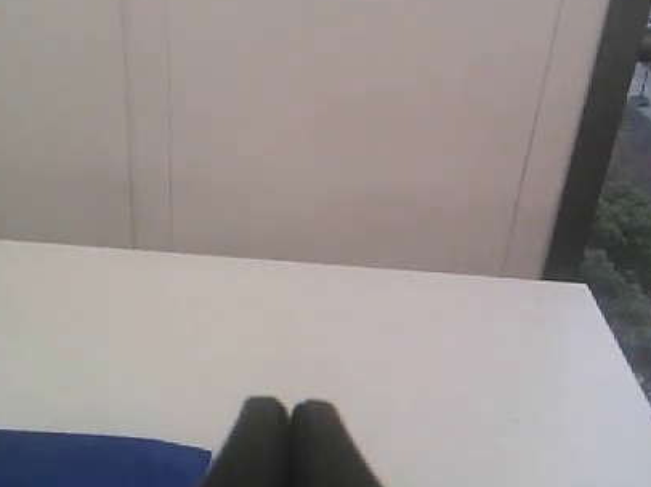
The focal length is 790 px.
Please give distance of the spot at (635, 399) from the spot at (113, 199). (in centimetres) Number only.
65.5
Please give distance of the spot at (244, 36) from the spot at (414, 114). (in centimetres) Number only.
23.0
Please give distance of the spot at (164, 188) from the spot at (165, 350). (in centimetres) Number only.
37.2
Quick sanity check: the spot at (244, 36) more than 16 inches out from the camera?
Yes
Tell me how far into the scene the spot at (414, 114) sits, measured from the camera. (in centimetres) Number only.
98.7
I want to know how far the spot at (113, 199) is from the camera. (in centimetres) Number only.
100.8
